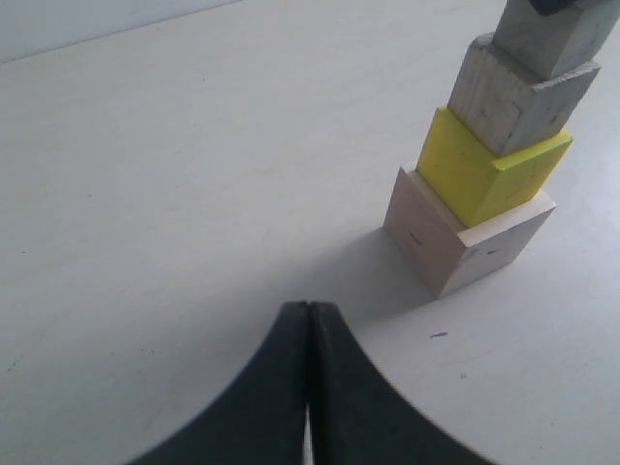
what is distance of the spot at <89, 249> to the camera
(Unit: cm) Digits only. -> 39.5
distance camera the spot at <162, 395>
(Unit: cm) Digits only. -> 33.0
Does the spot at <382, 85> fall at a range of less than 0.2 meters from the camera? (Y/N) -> N
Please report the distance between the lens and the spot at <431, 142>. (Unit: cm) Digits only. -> 32.2
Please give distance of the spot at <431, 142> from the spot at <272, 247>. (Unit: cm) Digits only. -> 15.9
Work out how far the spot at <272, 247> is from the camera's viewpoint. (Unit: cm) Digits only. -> 40.2
